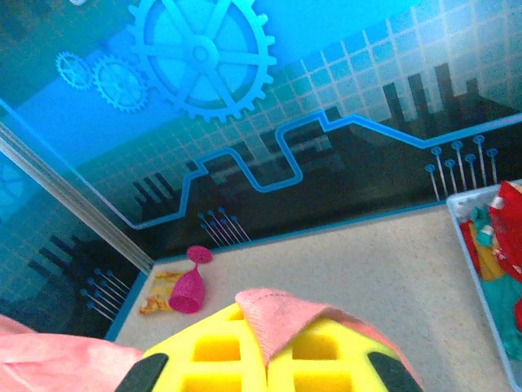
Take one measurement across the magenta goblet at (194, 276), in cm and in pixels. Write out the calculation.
Physical size: about 18.6 cm
Endpoints: (181, 313), (206, 248)
Size in the image = sqrt((206 - 181)^2 + (313 - 248)^2) = 70 px
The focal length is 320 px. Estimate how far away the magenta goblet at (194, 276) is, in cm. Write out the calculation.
Distance from the camera = focal length * physical size / size in the image = 320 * 18.6 / 70 = 85.0 cm
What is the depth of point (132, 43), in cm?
61.1
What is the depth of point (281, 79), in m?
0.601
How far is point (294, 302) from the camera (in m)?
0.087
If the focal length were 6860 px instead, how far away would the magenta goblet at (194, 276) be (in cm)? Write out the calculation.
Distance from the camera = focal length * physical size / size in the image = 6860 * 18.6 / 70 = 1822.8 cm
